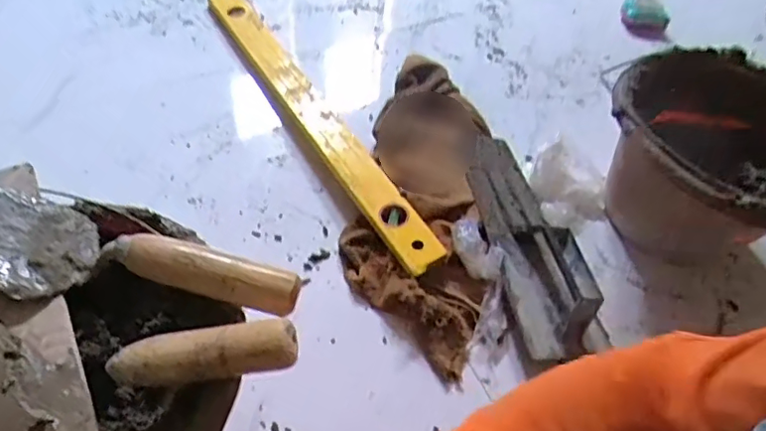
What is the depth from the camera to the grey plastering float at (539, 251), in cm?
63.9
